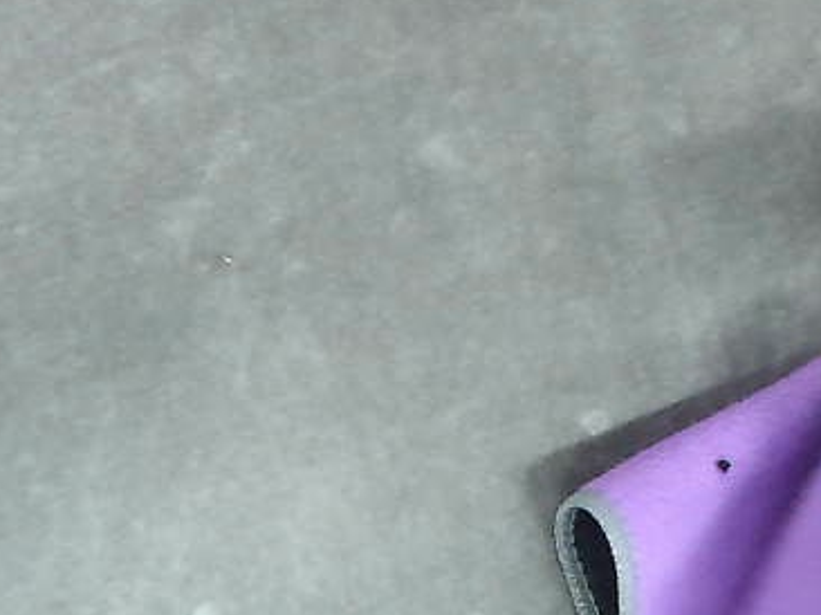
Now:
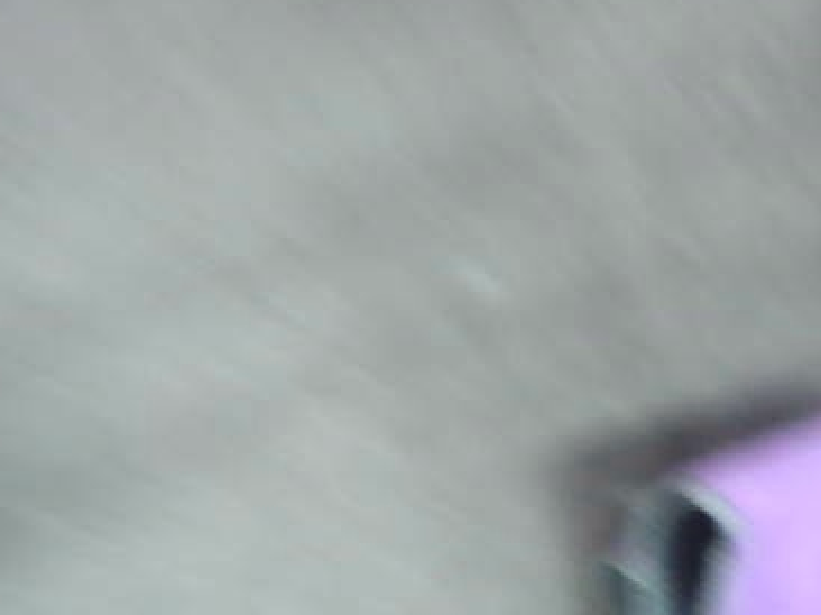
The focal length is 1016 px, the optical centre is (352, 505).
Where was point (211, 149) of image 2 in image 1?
out of view
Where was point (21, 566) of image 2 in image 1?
out of view
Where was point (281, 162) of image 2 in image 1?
out of view
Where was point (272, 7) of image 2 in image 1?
out of view
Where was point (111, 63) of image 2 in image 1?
out of view
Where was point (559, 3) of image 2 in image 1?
out of view
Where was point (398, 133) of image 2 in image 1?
out of view
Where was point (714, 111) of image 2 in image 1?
out of view
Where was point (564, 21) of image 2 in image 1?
out of view
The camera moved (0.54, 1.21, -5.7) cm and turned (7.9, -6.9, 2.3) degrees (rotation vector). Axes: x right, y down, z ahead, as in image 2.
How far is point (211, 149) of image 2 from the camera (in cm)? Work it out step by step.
In image 1: out of view, so can't triangulate
Depth ≈ 34.6 cm
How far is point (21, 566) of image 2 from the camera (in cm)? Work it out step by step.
In image 1: out of view, so can't triangulate
Depth ≈ 31.7 cm
